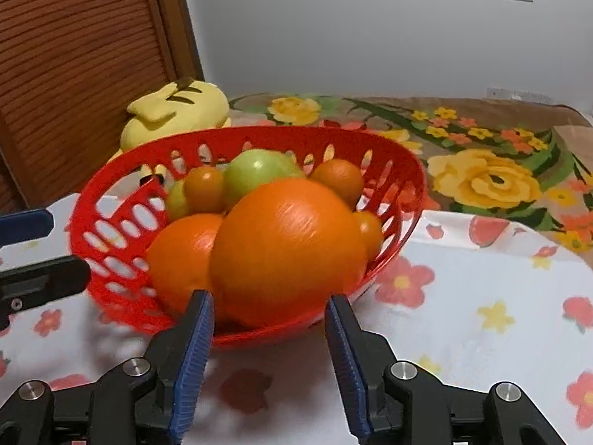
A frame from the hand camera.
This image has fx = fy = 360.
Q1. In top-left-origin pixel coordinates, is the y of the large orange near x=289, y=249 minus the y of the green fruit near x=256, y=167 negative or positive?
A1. positive

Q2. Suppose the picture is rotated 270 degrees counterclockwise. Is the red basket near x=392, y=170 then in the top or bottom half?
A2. bottom

